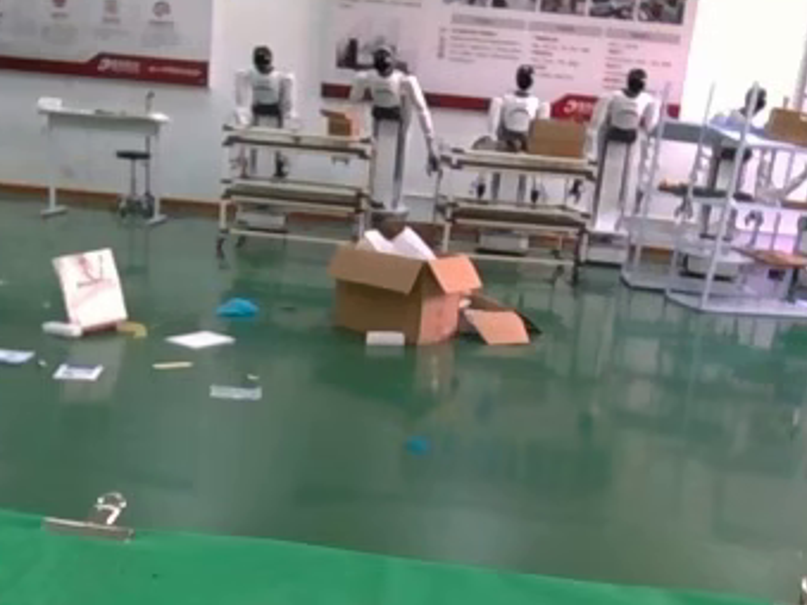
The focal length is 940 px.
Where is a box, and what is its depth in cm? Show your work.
Location: (386, 291)
Edges: (337, 290), (460, 302)
Span in pixels = √((460 − 337)² + (302 − 290)²) = 124 px
Physical span ≈ 58.5 cm
Depth = focal length × physical span ÷ span in pixels = 940 × 58.5 ÷ 124 = 443.5 cm
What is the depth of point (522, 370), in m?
4.005
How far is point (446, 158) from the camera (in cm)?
591.2
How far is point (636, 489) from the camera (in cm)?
286.2
